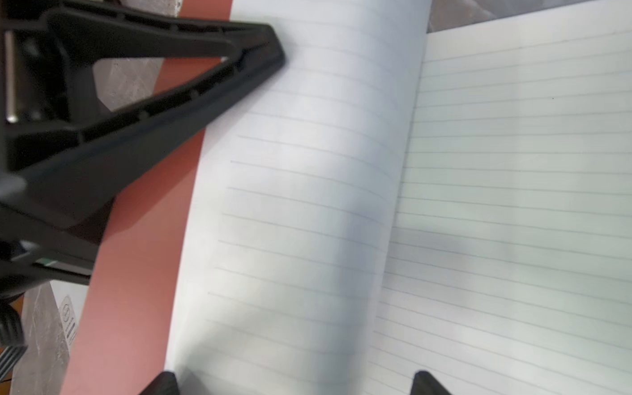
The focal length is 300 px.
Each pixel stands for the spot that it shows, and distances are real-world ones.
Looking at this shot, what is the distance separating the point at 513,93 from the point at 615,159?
0.049m

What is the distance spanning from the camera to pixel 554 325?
0.138 metres

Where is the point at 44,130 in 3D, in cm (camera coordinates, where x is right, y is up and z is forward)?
(-6.5, 1.5, 6.9)

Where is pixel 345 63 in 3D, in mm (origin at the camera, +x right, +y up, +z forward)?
(9, 39, 99)

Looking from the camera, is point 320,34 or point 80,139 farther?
point 320,34

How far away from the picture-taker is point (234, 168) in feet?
0.314

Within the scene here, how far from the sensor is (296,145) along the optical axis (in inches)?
3.73

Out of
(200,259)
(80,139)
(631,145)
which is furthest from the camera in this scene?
(631,145)

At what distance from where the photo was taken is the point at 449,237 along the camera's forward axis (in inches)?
6.45

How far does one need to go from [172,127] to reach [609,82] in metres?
0.181

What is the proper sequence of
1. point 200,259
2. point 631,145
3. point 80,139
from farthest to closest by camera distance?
point 631,145 > point 200,259 > point 80,139

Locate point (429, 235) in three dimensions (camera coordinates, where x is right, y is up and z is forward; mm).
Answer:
(61, -20, 169)

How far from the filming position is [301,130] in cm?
9.5

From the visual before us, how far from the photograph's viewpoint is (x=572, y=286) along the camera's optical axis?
138 mm

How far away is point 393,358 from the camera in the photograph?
6.58 inches

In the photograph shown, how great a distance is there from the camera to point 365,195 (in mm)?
99

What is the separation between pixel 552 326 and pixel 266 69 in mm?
157

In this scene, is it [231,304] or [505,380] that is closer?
[231,304]

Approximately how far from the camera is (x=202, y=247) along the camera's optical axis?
0.306 feet

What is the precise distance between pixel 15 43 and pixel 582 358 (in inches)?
8.87

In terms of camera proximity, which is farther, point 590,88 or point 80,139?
point 590,88

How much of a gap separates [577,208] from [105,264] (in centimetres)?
19.3

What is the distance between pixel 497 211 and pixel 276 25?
5.11 inches
